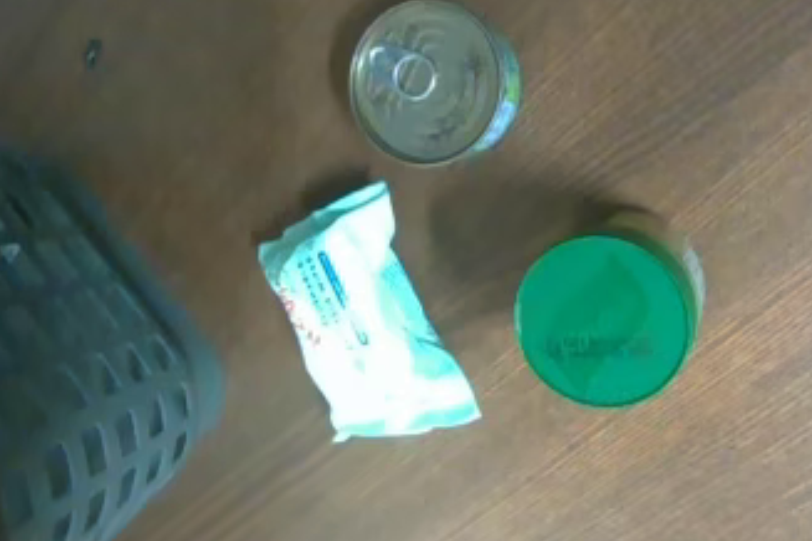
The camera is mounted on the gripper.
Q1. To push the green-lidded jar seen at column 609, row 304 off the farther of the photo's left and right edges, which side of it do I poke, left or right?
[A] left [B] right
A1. B

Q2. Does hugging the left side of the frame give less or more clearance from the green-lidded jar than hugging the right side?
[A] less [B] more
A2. B

